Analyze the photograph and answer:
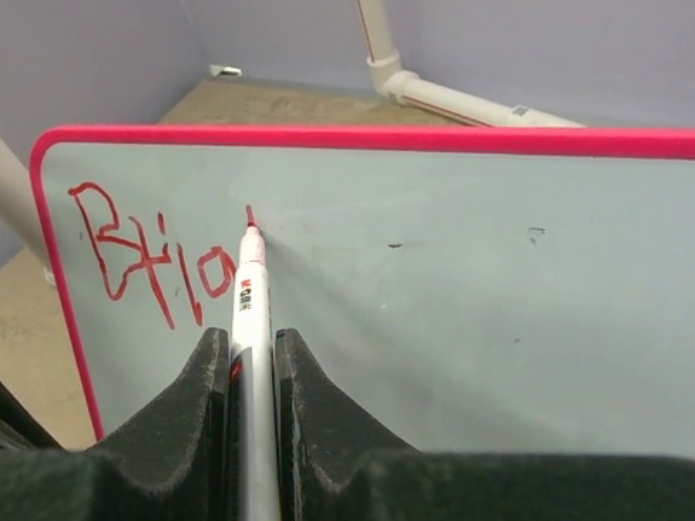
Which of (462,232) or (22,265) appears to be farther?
(22,265)

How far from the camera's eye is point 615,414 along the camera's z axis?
17.6cm

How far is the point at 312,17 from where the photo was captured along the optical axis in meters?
0.706

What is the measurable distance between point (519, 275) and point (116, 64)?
684 mm

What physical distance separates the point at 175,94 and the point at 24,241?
58.2 cm

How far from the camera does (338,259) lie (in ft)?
0.645

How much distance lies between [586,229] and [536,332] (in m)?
0.032

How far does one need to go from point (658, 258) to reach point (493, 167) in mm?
44

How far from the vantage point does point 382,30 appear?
0.617 m

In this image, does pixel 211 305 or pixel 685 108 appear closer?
pixel 211 305

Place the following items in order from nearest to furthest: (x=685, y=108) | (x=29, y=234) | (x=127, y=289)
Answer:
(x=127, y=289) → (x=29, y=234) → (x=685, y=108)

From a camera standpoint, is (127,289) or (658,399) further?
(127,289)

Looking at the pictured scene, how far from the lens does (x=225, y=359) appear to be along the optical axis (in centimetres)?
13.2

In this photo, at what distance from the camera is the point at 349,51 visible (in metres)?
0.711

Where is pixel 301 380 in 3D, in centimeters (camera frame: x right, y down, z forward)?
(-0.9, 2.3, 11.7)

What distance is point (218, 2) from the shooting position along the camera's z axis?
759mm

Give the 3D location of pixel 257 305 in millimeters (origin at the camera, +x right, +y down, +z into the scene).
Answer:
(-24, 12, 159)

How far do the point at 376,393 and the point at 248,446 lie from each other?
0.110m

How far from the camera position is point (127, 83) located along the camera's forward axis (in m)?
0.743

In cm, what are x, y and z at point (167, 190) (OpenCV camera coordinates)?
(-6.5, -2.5, 21.7)

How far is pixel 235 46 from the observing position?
801 millimetres

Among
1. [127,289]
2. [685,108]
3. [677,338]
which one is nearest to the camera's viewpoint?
[677,338]

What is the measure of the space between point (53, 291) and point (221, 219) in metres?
0.454
